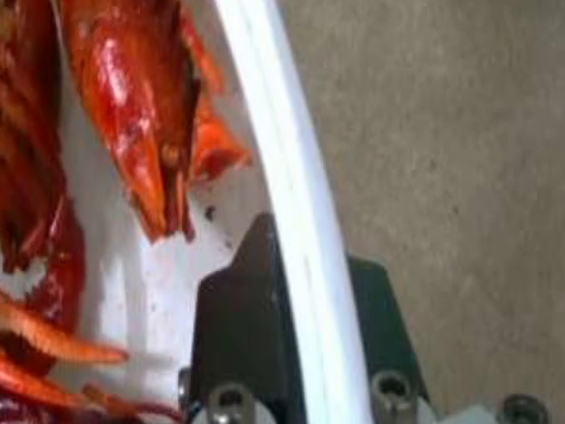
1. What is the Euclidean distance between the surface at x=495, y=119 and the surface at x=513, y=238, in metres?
0.101 metres
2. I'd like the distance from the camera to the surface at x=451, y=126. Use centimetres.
72.3 centimetres
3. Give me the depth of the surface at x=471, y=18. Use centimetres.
70.7 centimetres
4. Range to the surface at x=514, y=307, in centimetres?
71.5 centimetres
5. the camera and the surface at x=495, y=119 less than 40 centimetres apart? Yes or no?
No
